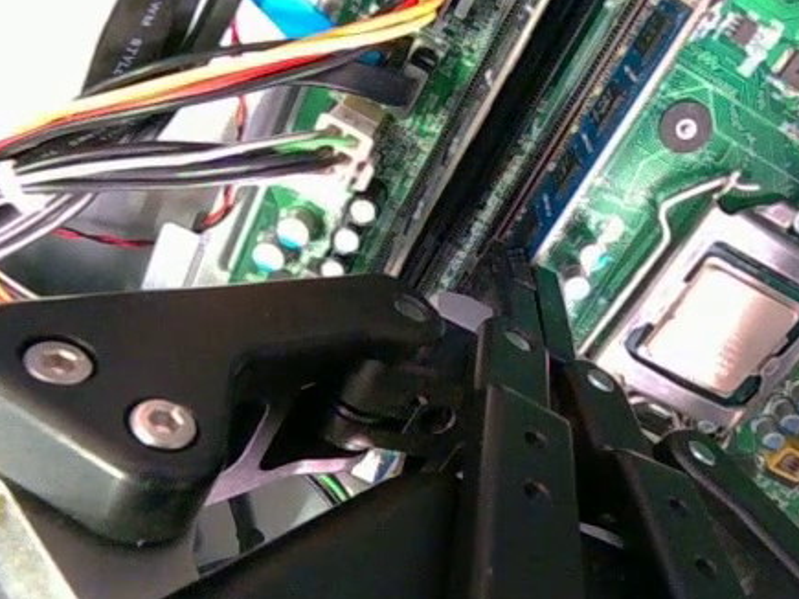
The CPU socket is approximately 2.2 inches in width.
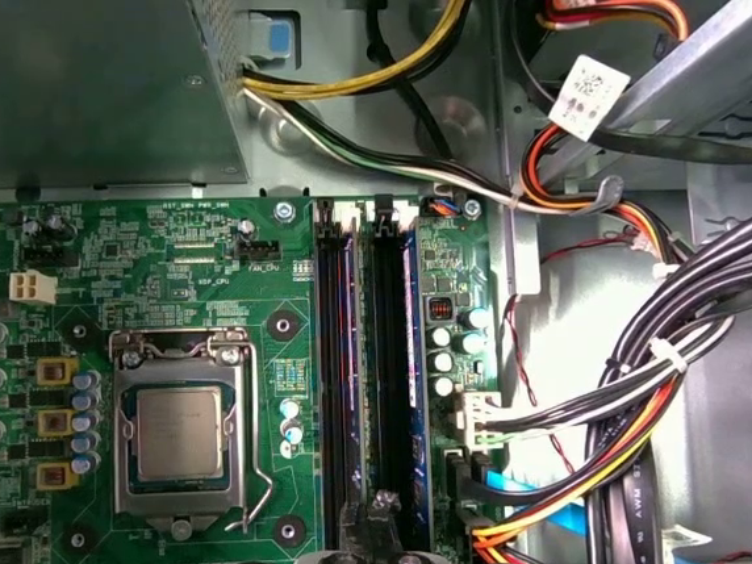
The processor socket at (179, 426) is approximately 1.2 inches in width.
